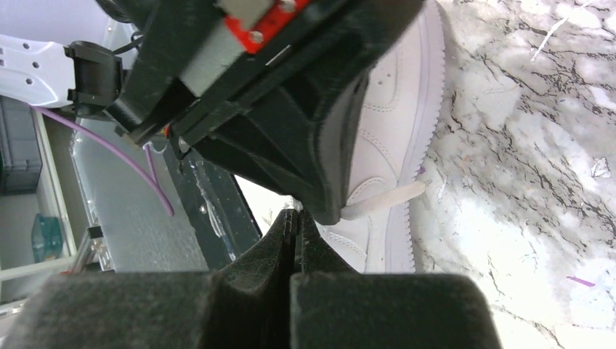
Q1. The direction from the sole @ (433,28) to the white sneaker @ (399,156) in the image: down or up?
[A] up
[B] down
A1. B

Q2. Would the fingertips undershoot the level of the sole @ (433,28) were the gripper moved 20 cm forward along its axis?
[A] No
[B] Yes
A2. A

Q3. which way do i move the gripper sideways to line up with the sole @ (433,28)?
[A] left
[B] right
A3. B

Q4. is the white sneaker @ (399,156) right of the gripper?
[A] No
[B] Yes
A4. B

